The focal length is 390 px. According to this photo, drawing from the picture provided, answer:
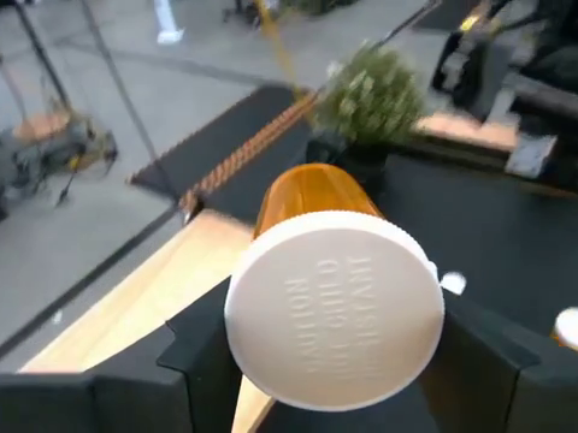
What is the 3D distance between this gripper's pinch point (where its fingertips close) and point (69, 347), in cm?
31.0

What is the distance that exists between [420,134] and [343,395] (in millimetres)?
785

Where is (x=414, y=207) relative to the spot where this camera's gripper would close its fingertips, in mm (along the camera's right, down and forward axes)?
(198, -35, 536)

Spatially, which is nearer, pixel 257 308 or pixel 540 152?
pixel 257 308

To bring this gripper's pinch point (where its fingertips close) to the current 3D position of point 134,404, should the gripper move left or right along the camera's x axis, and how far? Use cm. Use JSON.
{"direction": "left", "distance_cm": 2.9}

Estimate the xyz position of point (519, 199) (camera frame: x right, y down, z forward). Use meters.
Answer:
(0.379, -0.029, 0.634)

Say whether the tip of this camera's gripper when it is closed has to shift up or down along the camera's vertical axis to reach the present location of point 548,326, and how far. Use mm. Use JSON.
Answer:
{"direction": "down", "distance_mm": 113}

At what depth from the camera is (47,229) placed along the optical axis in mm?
2009

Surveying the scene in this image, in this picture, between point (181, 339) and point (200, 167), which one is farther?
point (200, 167)

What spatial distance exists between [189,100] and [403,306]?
3.110 m

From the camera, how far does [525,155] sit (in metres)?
0.678

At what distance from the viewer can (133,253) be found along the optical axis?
1815 mm

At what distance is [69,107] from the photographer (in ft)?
8.600

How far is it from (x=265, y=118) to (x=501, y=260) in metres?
2.211

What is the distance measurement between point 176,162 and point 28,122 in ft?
3.667

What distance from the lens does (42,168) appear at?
240.7 cm

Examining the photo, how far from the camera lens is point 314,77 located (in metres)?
3.034

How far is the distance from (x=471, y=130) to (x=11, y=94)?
3.424m

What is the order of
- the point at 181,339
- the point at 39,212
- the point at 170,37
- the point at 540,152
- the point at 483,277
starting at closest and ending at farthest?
the point at 181,339 → the point at 483,277 → the point at 540,152 → the point at 39,212 → the point at 170,37

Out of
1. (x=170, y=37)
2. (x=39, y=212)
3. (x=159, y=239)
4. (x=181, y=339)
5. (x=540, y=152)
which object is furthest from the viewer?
(x=170, y=37)

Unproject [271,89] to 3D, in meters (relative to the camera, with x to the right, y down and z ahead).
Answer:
(-0.130, -0.951, 2.927)

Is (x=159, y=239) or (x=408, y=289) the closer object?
(x=408, y=289)

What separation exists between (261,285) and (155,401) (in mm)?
28

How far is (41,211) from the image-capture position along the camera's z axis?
2127mm

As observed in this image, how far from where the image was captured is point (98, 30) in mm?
4351

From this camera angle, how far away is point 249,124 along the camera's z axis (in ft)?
8.383

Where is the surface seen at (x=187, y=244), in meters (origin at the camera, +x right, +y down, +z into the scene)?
(-0.109, 0.030, 0.417)
